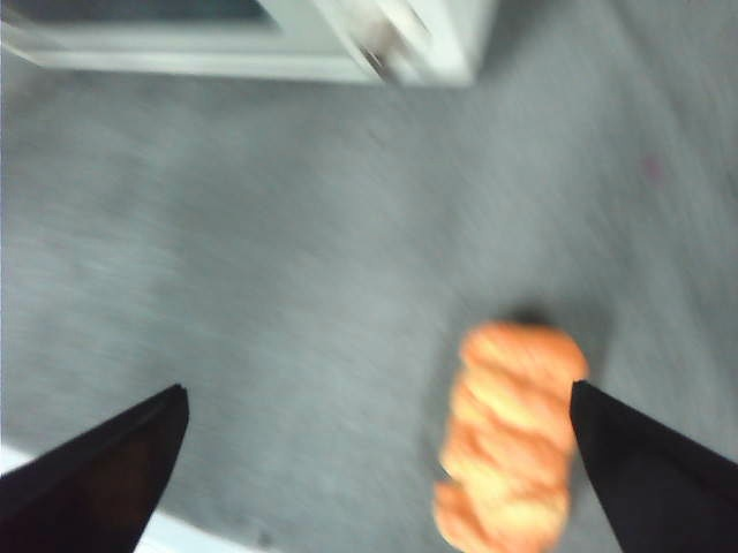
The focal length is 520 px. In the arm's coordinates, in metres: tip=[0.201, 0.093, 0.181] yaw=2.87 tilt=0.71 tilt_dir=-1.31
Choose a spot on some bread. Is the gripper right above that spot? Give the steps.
Bread: pixel (513, 432)
Where the gripper would land: (490, 399)
Error right in the picture ~ 0.010 m
Error up in the picture ~ -0.014 m
Picture right, in the arm's axes = (cos(yaw), sin(yaw)) = (cos(2.87), sin(2.87)) = (-0.963, 0.268)
Picture up, in the arm's axes = (-sin(yaw), cos(yaw)) = (-0.268, -0.963)
Move = error right * picture right + error up * picture up = 0.010 * (-0.963, 0.268) + (-0.014) * (-0.268, -0.963) = (-0.006, 0.016) m
New position = tip + move = (0.201, 0.093) + (-0.006, 0.016) = (0.195, 0.109) m
Distance to move = sqrt((-0.006)**2 + 0.016**2) = 0.017 m
Lined up (within 0.02 m)? 0.017 < 0.02, so yes
